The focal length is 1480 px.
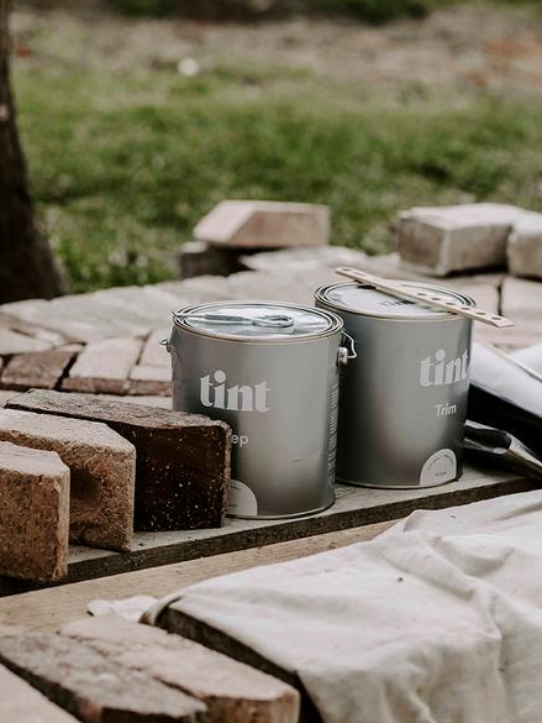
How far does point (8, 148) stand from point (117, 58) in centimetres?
591

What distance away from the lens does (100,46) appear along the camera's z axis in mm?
11326

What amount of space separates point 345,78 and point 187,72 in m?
1.33

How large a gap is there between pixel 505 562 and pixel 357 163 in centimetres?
649

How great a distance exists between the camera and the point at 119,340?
14.3 feet

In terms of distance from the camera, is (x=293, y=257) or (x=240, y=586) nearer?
(x=240, y=586)

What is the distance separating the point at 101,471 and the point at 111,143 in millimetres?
6495

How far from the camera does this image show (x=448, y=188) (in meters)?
8.91

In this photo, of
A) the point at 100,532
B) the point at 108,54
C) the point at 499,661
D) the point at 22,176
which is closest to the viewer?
the point at 499,661

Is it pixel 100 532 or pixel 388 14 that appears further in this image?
pixel 388 14

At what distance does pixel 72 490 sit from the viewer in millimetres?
3009

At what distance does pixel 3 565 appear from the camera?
9.42 feet

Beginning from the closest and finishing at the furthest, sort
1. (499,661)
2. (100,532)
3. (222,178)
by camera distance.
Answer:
(499,661) < (100,532) < (222,178)

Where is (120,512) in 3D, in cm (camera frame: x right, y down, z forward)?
(-31, 31, 301)

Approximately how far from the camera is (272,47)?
38.8ft

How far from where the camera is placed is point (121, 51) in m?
11.3

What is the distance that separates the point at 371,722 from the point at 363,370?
1.10 meters

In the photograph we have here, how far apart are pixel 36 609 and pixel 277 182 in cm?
612

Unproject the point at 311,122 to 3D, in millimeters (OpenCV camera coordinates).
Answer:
(272, -1588, 9822)

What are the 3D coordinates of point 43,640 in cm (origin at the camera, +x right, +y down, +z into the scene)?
(-37, 45, 238)

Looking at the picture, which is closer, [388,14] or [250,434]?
[250,434]

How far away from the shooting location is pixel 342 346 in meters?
3.25

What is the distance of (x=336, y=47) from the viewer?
471 inches
